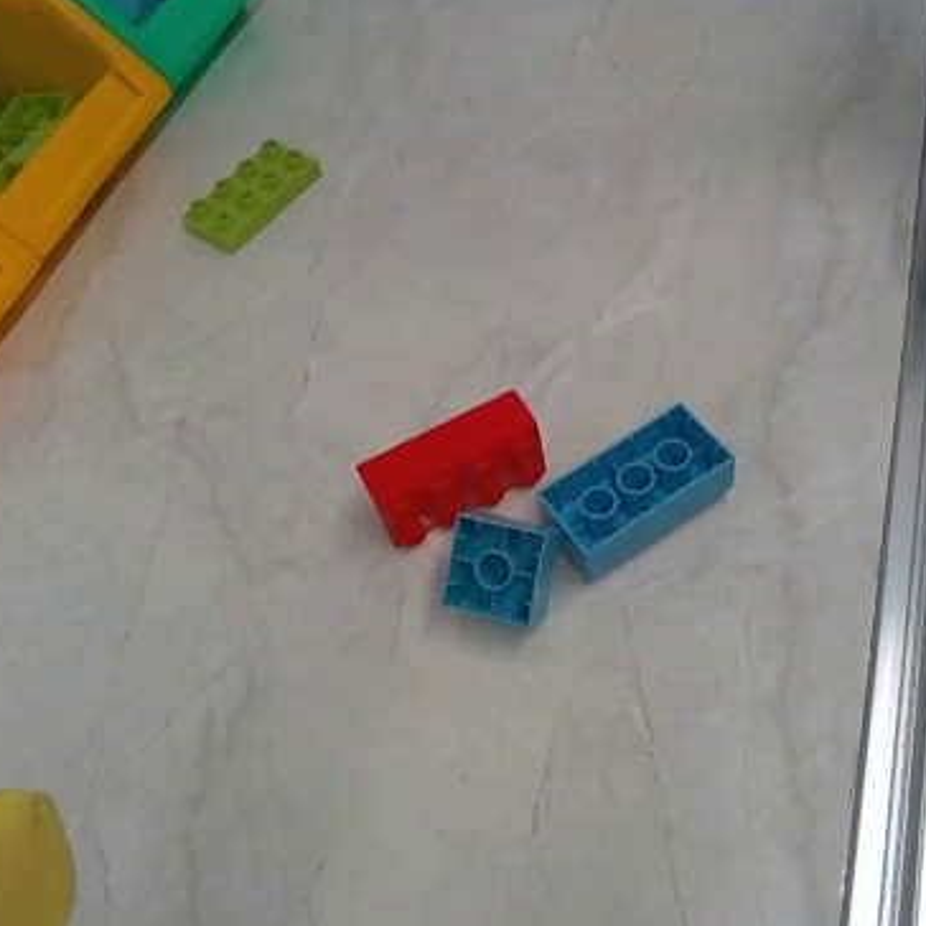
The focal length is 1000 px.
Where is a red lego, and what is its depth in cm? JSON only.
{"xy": [461, 464], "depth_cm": 34.7}
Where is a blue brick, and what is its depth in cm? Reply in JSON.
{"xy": [670, 469], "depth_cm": 34.7}
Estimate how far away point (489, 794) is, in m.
0.31
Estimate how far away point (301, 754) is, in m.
0.33
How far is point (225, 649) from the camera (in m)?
0.35
